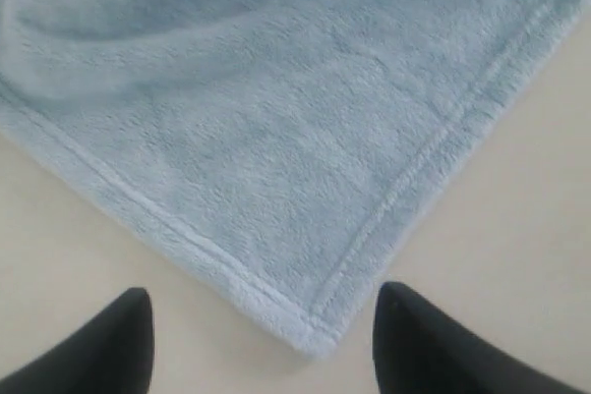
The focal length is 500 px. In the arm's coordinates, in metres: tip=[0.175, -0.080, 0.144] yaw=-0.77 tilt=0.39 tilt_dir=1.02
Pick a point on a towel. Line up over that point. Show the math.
Towel: pixel (271, 133)
Where the gripper would land: (290, 275)
Offset right in the image ≈ -0.011 m
Offset up in the image ≈ 0.077 m
Image right, in the arm's axes = (cos(yaw), sin(yaw)) = (cos(-0.77), sin(-0.77)) = (0.718, -0.696)
Image up, in the arm's axes = (-sin(yaw), cos(yaw)) = (0.696, 0.718)
Move = offset right × image right + offset up × image up = -0.011 × (0.718, -0.696) + 0.077 × (0.696, 0.718) = (0.046, 0.063) m
New position = tip + move = (0.175, -0.080) + (0.046, 0.063) = (0.221, -0.017) m
Distance to move = √(0.046² + 0.063²) = 0.078 m
Lined up before the move (within 0.02 m)? 0.078 ≥ 0.02, so no
